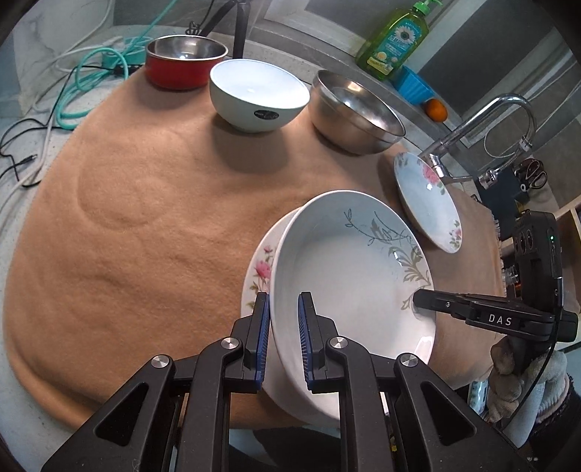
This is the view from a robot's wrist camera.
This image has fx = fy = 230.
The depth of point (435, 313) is eighteen centimetres.
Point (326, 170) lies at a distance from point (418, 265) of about fifteen centimetres.
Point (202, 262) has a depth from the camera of sixteen centimetres.
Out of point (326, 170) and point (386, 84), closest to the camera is point (326, 170).
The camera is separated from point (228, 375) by six centimetres.
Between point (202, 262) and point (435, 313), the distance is twenty-one centimetres.
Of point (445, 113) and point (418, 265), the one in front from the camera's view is point (418, 265).
